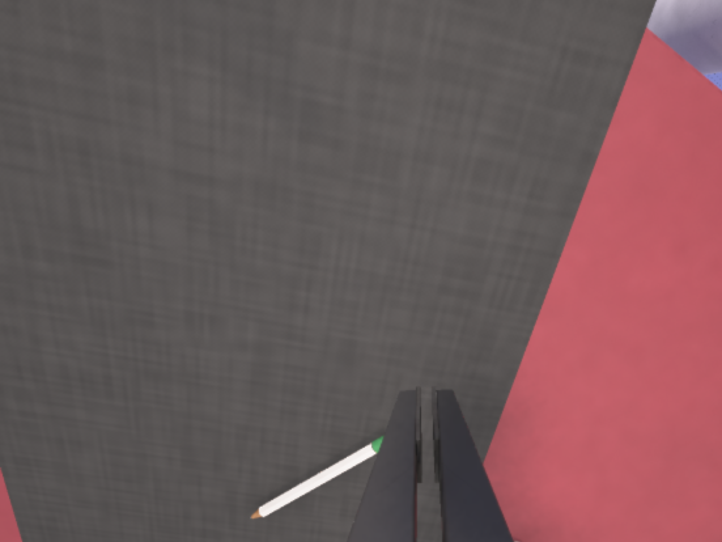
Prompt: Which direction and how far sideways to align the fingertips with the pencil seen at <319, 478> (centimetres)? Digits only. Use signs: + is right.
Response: -7

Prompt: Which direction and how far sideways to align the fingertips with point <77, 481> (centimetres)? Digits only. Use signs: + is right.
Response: -23

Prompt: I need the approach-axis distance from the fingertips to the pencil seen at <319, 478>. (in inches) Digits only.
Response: 3

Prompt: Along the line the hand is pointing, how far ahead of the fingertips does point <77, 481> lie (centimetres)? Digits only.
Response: 9

